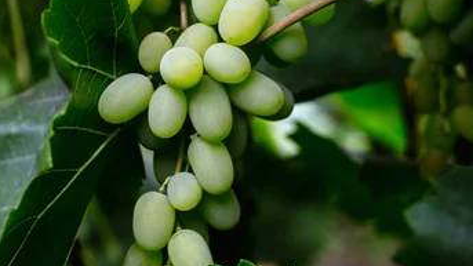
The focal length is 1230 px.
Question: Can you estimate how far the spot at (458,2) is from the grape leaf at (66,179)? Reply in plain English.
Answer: roughly 17.6 centimeters

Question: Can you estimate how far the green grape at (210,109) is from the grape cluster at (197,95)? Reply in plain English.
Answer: roughly 0.9 centimeters

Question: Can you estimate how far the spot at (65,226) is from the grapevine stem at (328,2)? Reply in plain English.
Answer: roughly 11.9 centimeters

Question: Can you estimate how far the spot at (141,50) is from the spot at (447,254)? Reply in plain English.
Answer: roughly 12.5 centimeters

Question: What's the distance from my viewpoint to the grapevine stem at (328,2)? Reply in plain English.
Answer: 41.6 centimeters, roughly.

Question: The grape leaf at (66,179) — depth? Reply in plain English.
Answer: Somewhere near 41.4 centimeters.

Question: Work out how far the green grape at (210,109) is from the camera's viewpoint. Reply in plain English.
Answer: It's roughly 41.5 centimeters from the lens.

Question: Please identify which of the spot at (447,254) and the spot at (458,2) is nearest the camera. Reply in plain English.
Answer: Pretty sure it's the spot at (447,254).

